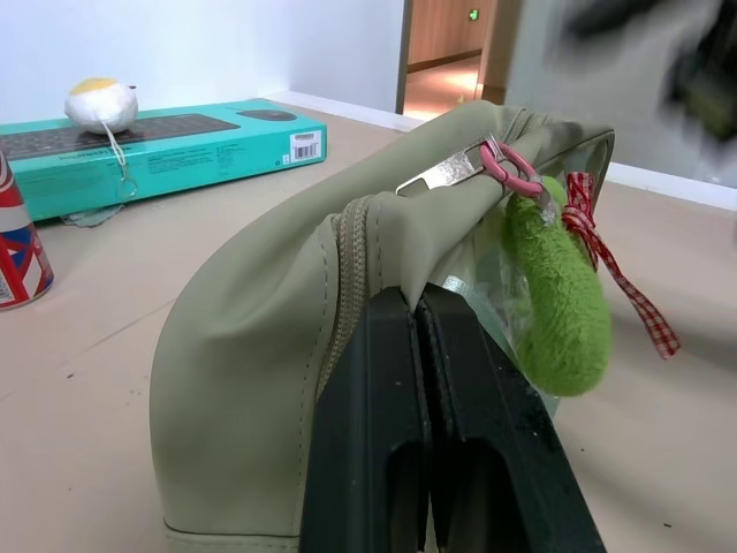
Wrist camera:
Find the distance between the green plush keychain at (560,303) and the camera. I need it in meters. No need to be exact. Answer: Somewhere near 0.11 m.
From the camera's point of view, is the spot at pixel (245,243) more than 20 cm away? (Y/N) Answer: N
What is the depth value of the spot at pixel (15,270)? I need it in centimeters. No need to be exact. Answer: It's about 30 cm away.
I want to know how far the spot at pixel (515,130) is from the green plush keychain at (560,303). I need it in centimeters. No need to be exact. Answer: That's roughly 6 cm.
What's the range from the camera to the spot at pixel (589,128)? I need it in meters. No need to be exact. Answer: Estimated at 0.15 m.
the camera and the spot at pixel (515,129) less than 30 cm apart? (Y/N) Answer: Y
